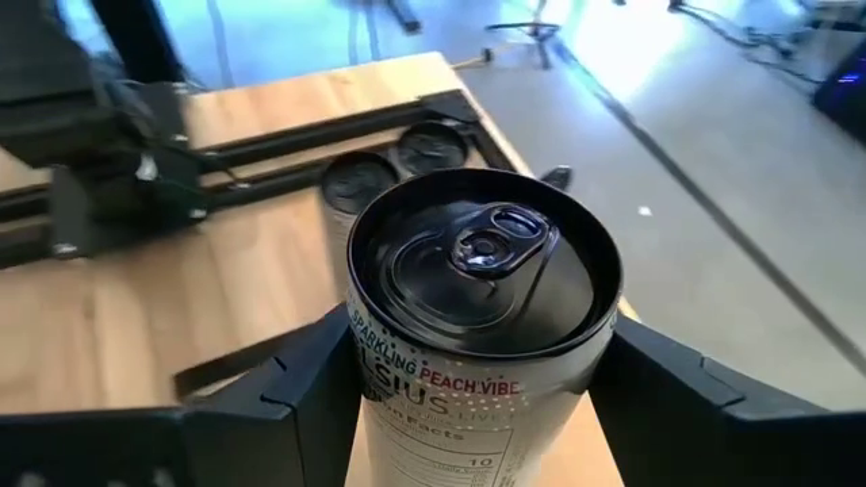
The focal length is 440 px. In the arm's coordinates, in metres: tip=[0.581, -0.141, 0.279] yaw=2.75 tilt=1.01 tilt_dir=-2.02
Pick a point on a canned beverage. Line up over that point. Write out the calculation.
Canned beverage: pixel (474, 325)
Spot straight below the gripper: (484, 317)
Gap right in the image ~ -0.007 m
Gap up in the image ~ -0.017 m
Image right, in the arm's axes = (cos(yaw), sin(yaw)) = (cos(2.75), sin(2.75)) = (-0.924, 0.382)
Image up, in the arm's axes = (-sin(yaw), cos(yaw)) = (-0.382, -0.924)
Move = gap right * image right + gap up * image up = -0.007 * (-0.924, 0.382) + (-0.017) * (-0.382, -0.924) = (0.013, 0.013) m
Target = tip + move = (0.581, -0.141) + (0.013, 0.013) = (0.594, -0.128) m
Length of the move = sqrt(0.013**2 + 0.013**2) = 0.018 m
Already lined up (within 0.02 m)? 0.018 < 0.02, so yes
